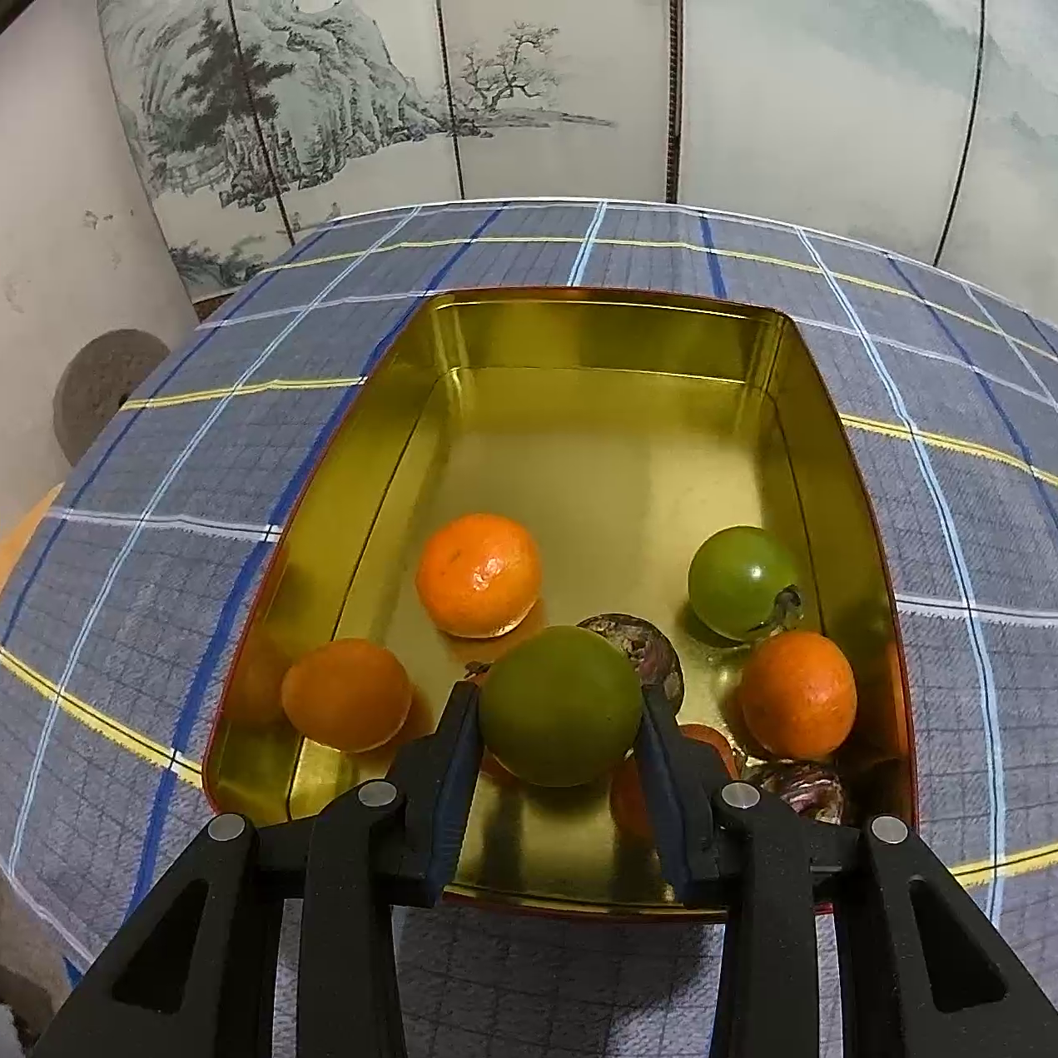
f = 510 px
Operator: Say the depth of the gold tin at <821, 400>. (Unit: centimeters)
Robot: Estimated at 16.9 centimeters.
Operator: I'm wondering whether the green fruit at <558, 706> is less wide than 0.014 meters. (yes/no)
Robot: No
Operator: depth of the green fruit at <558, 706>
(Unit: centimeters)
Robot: Depth: 9.8 centimeters.
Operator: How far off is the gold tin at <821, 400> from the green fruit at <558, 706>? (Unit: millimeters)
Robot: My estimate is 153 millimeters.
